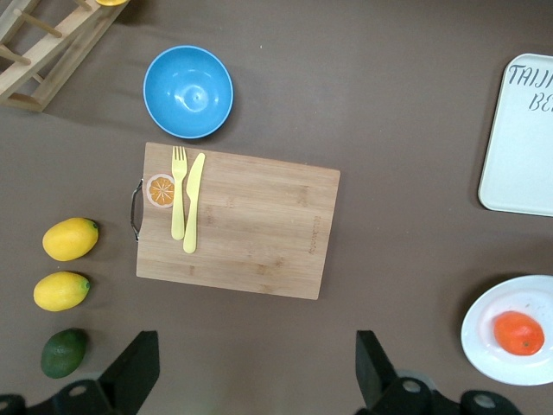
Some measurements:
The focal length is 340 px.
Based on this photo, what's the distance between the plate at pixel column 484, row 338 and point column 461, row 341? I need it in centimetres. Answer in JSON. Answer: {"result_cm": 5.4}
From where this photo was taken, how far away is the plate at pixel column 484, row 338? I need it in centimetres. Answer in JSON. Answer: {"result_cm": 64.2}
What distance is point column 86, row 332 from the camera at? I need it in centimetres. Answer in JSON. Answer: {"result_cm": 62.5}
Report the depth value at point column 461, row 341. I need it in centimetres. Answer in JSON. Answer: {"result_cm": 62.8}
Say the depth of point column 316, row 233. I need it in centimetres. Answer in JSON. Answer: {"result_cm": 59.0}
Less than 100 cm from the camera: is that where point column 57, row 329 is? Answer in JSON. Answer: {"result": true}
